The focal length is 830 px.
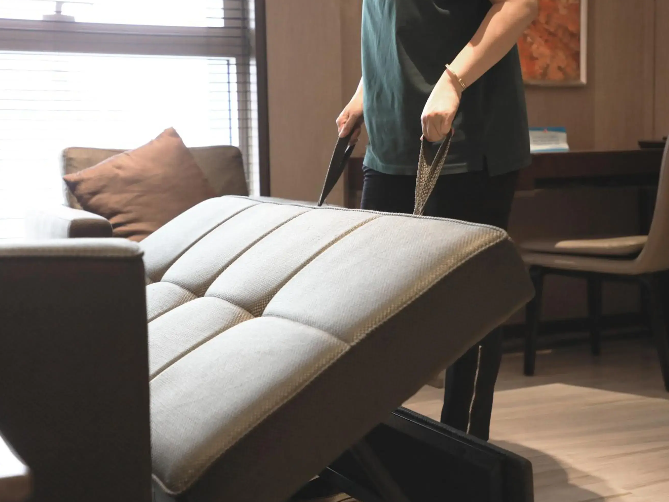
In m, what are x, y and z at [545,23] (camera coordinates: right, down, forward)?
(0.96, -1.03, 3.78)

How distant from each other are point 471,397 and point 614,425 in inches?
36.2

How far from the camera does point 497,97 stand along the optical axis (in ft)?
5.61

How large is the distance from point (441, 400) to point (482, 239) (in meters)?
1.80

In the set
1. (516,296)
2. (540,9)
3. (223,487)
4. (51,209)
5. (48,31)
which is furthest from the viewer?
(540,9)

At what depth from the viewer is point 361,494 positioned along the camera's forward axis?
4.72 feet

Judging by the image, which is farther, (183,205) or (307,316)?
(183,205)

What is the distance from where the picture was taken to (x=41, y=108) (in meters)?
3.05

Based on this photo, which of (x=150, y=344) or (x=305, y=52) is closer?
(x=150, y=344)

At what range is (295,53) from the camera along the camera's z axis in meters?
3.26

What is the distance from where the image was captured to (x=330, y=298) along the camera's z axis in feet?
3.58

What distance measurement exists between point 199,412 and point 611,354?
9.28ft

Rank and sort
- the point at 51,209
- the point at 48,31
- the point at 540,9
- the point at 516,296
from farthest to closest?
the point at 540,9 > the point at 48,31 > the point at 51,209 > the point at 516,296

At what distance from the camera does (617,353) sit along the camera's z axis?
11.5 ft

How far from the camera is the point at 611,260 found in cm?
301

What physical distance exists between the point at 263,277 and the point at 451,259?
329 mm

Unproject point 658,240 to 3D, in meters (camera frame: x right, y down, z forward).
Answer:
(1.11, -0.04, 2.85)

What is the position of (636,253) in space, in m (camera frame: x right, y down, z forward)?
(1.09, 0.01, 3.02)

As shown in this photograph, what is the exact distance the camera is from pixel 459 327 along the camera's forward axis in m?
1.06

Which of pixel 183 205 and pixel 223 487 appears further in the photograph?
pixel 183 205

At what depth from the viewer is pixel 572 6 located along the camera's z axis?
12.6 feet

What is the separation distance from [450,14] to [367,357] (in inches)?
36.7

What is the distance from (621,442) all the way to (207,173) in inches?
64.4
